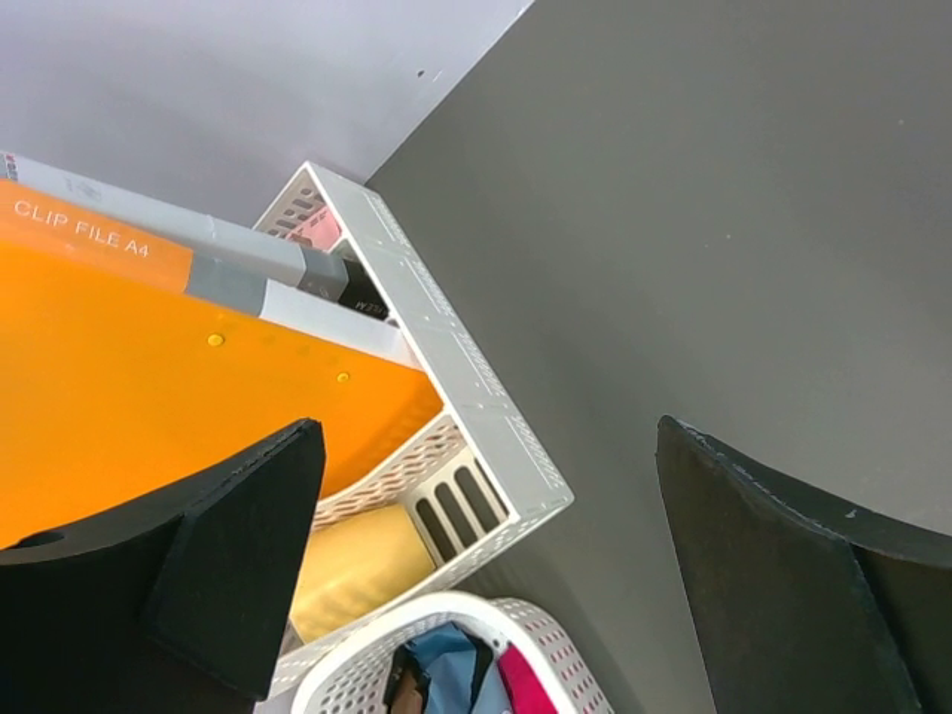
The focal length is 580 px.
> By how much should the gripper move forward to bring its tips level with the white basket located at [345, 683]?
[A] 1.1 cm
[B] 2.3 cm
[A]
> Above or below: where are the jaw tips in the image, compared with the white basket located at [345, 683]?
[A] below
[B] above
[B]
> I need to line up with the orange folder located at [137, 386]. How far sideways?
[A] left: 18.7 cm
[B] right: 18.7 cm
[A]
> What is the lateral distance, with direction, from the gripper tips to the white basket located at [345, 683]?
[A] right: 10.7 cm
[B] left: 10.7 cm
[B]
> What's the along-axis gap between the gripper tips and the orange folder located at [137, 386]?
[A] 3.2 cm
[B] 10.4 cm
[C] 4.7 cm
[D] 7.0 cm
[B]
